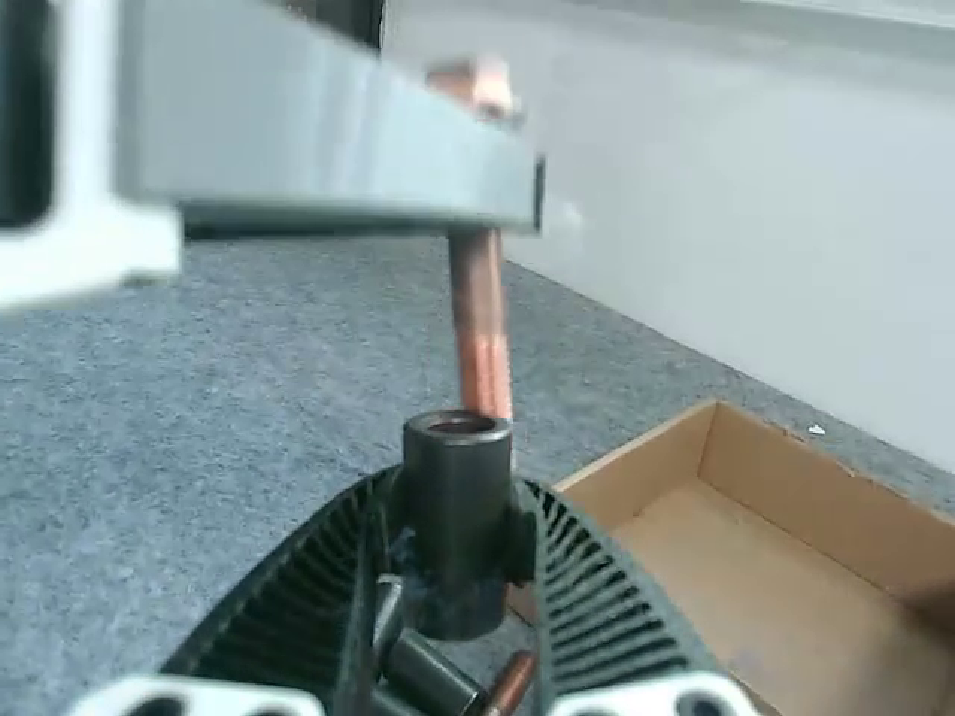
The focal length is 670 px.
Suppose I mirror this picture across its horizontal axis. Would the cardboard box at (811, 575) then appear on the left or right?

right

In standard image coordinates, is the x value of the cardboard box at (811, 575) greater than half the image width?

yes

